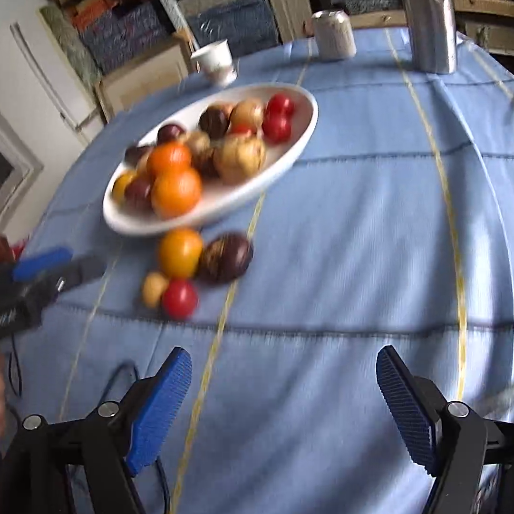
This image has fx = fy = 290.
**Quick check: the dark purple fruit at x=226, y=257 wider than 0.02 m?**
yes

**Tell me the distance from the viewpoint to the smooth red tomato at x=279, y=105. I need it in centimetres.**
around 28.2 cm

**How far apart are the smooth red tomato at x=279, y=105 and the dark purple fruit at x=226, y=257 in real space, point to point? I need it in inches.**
around 7.6 in

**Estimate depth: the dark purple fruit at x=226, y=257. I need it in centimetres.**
around 20.2 cm

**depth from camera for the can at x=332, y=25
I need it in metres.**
around 0.338 m

